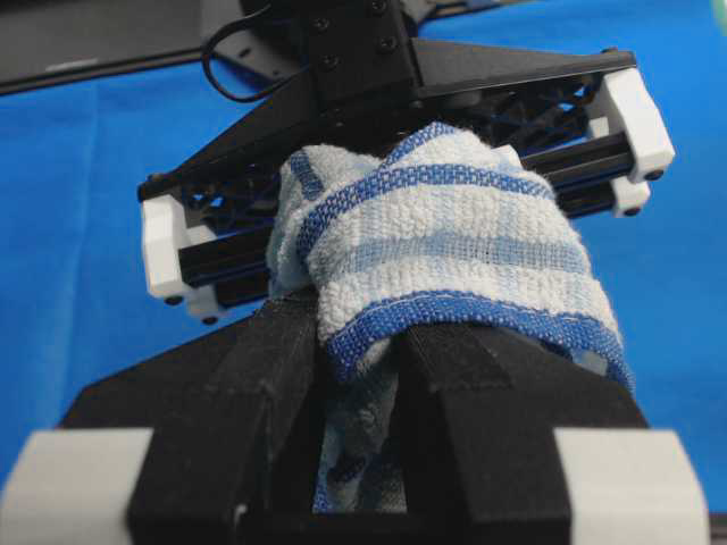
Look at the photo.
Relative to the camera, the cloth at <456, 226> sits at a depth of 131mm.
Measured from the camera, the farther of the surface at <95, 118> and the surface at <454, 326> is the surface at <95, 118>.
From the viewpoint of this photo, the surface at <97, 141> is 581mm away.
